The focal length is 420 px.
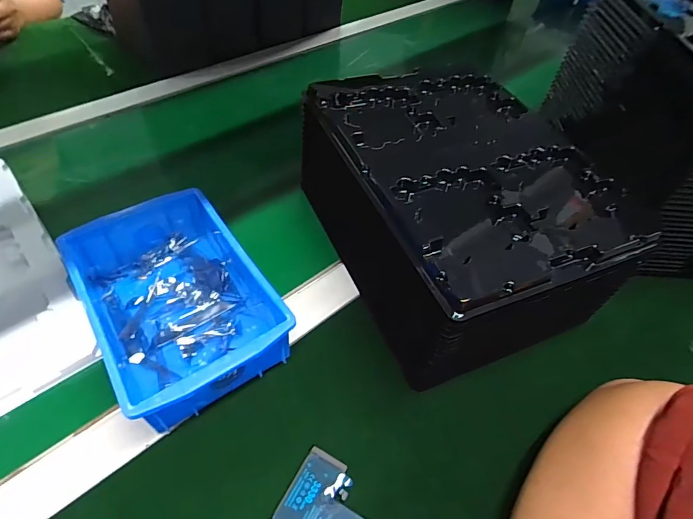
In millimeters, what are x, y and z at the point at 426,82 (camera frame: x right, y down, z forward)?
(86, -191, 453)

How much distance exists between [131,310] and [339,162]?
0.234 meters

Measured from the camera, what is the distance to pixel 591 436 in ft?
0.951

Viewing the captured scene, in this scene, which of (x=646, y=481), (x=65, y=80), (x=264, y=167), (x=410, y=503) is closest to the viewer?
(x=646, y=481)

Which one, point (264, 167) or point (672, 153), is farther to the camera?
point (264, 167)

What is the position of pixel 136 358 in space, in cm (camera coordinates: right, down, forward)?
(-17.9, 8.4, 36.1)

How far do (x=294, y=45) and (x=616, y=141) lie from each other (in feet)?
1.883

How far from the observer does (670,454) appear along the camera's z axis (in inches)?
9.64

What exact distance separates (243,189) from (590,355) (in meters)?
0.474

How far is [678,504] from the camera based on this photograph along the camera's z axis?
23.2 cm

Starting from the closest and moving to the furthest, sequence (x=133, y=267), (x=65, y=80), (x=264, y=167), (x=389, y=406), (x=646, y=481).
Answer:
1. (x=646, y=481)
2. (x=389, y=406)
3. (x=133, y=267)
4. (x=264, y=167)
5. (x=65, y=80)

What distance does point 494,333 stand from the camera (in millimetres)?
445

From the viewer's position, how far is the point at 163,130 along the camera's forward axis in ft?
1.904

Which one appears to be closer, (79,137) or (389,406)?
(389,406)

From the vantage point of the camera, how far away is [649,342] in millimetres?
481

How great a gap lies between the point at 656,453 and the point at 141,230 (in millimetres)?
443

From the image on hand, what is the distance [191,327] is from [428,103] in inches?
12.56

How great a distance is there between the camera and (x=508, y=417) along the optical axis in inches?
15.46

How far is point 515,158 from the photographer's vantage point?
1.244 ft

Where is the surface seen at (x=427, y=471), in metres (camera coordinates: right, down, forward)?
(0.066, 0.172, 0.343)

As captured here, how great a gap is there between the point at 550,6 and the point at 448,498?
4.014ft

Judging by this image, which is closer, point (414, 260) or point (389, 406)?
point (414, 260)

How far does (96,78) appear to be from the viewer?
2.181 feet
